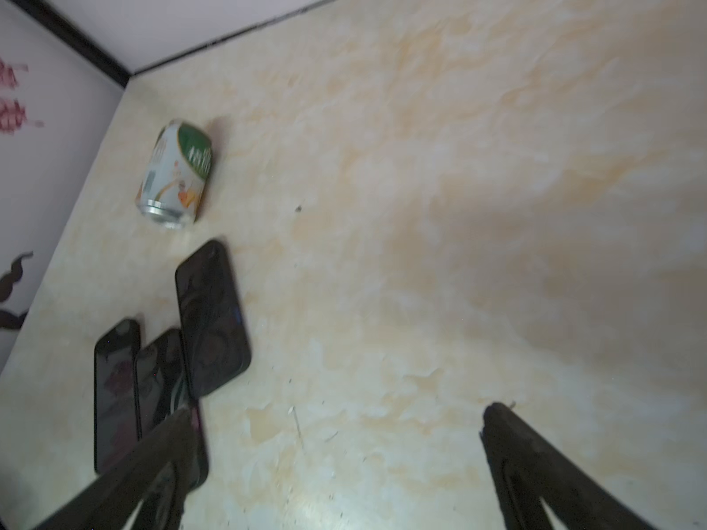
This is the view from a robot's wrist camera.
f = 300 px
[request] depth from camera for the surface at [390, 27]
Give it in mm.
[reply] about 331 mm
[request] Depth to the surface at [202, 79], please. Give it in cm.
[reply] about 47.2 cm
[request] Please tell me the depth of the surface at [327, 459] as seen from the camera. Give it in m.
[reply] about 0.233 m
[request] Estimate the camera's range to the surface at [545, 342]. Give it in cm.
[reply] about 20.0 cm
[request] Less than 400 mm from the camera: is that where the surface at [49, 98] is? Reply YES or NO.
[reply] NO
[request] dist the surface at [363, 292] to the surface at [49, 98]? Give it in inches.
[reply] about 29.5 in
